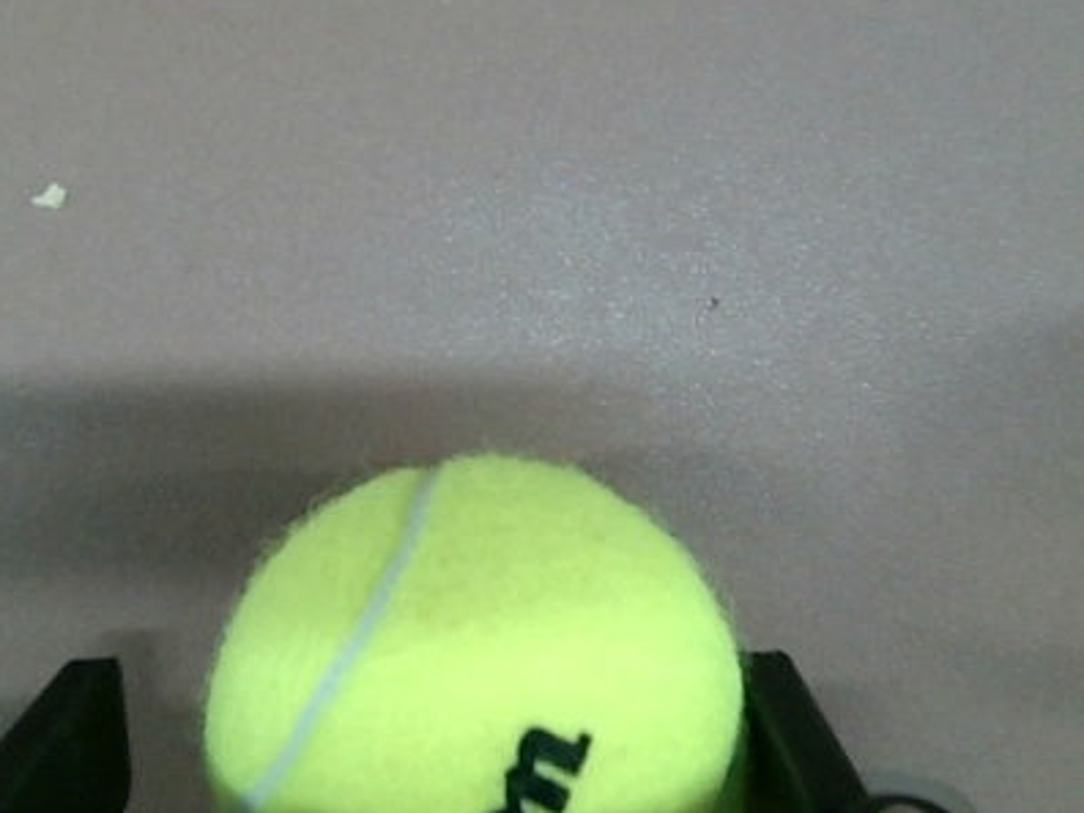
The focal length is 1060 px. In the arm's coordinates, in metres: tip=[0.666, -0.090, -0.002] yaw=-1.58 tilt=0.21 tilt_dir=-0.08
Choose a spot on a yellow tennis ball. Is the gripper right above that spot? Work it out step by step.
Yellow tennis ball: pixel (474, 704)
Spot straight below the gripper: (432, 685)
Gap right in the image ≈ 0.007 m
Gap up in the image ≈ 0.013 m
Image right, in the arm's axes = (cos(yaw), sin(yaw)) = (cos(-1.58), sin(-1.58)) = (-0.009, -1.000)
Image up, in the arm's axes = (-sin(yaw), cos(yaw)) = (1.000, -0.009)
Move = gap right × image right + gap up × image up = 0.007 × (-0.009, -1.000) + 0.013 × (1.000, -0.009) = (0.013, -0.007) m
Goal = tip + move = (0.666, -0.090) + (0.013, -0.007) = (0.679, -0.097) m
Distance to move = √(0.013² + (-0.007)²) = 0.015 m
Lined up (within 0.02 m)? 0.015 < 0.02, so yes
